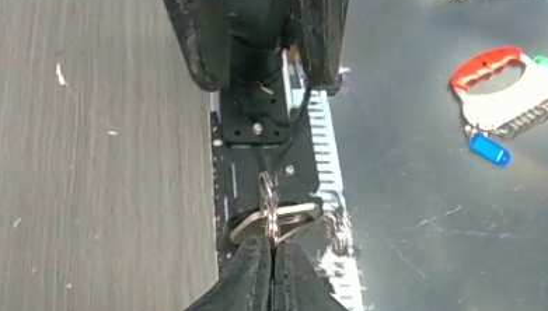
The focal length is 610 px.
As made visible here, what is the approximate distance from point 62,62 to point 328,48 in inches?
21.65

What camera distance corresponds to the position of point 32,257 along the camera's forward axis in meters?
0.522

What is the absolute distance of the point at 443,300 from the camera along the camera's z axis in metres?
0.562

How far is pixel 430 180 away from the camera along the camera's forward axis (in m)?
0.632

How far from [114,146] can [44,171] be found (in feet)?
0.226

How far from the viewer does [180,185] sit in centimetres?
58.1

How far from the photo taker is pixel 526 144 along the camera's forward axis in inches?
26.70

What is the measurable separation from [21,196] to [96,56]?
0.177 m

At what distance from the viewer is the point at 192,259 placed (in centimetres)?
54.5

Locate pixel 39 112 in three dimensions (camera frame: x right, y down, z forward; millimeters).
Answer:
(-230, -42, 599)

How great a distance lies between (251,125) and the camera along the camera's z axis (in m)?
0.621

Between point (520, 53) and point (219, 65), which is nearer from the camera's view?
point (219, 65)

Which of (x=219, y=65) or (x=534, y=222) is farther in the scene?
(x=534, y=222)

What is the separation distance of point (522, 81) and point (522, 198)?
0.528ft

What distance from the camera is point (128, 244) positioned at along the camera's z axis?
0.542m

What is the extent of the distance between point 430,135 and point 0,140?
1.445 feet

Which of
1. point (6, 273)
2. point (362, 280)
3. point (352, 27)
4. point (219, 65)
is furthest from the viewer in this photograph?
point (352, 27)

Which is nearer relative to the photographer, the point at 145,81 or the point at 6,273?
the point at 6,273

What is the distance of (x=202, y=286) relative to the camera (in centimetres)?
53.2

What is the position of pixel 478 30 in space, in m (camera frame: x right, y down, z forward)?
(0.259, -0.158, 0.766)

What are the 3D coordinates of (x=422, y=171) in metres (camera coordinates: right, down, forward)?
(0.157, 0.017, 0.636)

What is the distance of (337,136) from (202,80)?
494 millimetres

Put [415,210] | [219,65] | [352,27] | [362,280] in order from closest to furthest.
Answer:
[219,65], [362,280], [415,210], [352,27]
